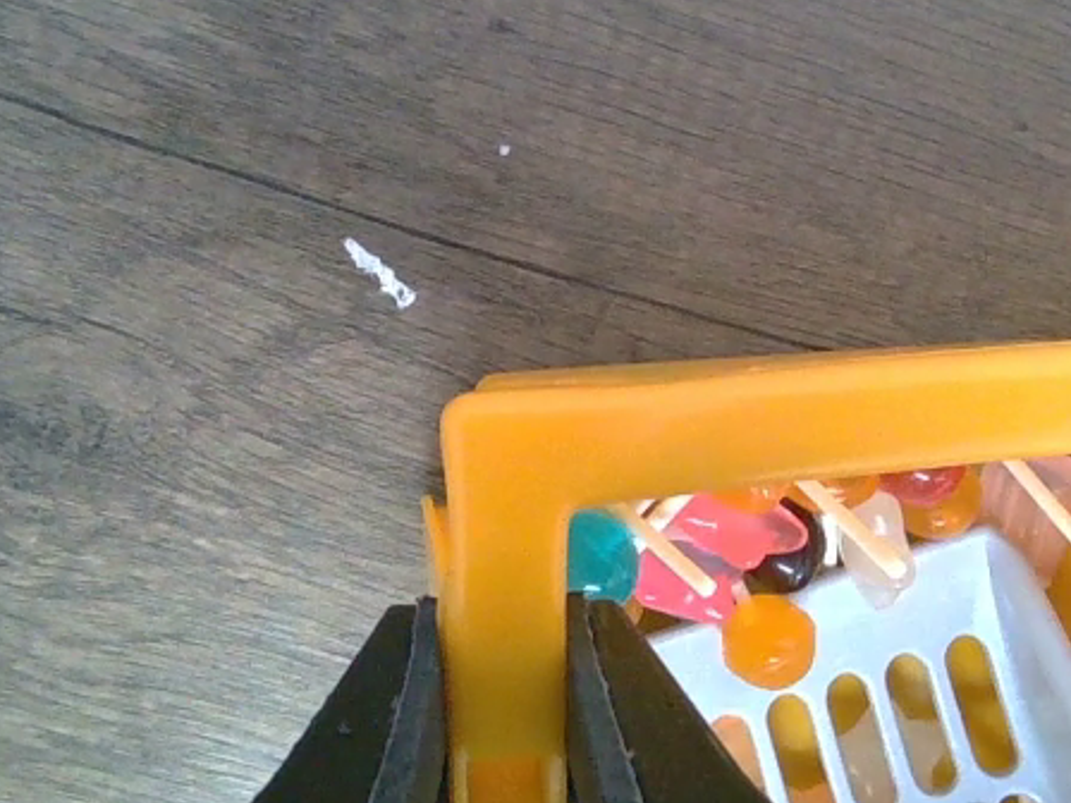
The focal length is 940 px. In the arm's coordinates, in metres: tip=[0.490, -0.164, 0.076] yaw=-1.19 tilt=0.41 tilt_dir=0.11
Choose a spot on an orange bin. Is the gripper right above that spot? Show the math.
Orange bin: at (543, 445)
Spot straight below the gripper: (508, 657)
Error right in the image ≈ 0.001 m
Error up in the image ≈ 0.024 m
Image right, in the arm's axes = (cos(yaw), sin(yaw)) = (cos(-1.19), sin(-1.19)) = (0.372, -0.928)
Image up, in the arm's axes = (-sin(yaw), cos(yaw)) = (0.928, 0.372)
Move = error right * image right + error up * image up = 0.001 * (0.372, -0.928) + 0.024 * (0.928, 0.372) = (0.023, 0.008) m
Goal = tip + move = (0.490, -0.164) + (0.023, 0.008) = (0.513, -0.156) m
Distance to move = sqrt(0.023^2 + 0.008^2) = 0.024 m
Lined up (within 0.02 m)? 0.024 >= 0.02, so no
